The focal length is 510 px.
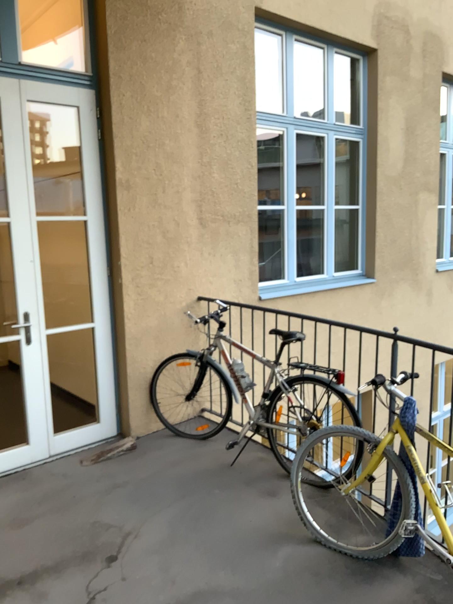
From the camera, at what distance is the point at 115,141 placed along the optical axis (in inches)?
142

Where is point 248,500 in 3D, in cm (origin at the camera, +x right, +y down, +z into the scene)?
(13, 120, 295)

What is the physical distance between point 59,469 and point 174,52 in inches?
124

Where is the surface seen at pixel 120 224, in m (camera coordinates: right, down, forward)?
(-0.77, -0.52, 3.69)

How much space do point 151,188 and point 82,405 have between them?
191cm

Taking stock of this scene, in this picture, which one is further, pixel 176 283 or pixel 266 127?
pixel 266 127

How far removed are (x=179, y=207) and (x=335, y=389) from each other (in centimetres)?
192

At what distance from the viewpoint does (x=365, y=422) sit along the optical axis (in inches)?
102

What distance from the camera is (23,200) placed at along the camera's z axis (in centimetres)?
336

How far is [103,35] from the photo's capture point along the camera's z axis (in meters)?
3.48

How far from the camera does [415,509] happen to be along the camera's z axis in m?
2.28

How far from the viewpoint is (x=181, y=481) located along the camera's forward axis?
322 cm

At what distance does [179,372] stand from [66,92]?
222 centimetres

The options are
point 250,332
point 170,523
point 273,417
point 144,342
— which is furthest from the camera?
point 250,332

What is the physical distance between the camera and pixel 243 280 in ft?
14.7

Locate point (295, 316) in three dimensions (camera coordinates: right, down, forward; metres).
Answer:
(0.44, 0.13, 3.18)

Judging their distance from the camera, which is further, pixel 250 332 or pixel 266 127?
pixel 266 127

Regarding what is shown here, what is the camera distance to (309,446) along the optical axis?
8.85 ft

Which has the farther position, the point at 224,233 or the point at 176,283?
the point at 224,233

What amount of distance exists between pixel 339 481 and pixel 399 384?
0.57 meters

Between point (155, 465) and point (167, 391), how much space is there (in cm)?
71

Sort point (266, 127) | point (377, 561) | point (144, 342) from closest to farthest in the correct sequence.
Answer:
point (377, 561) < point (144, 342) < point (266, 127)

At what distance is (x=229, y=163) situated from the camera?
14.1 feet
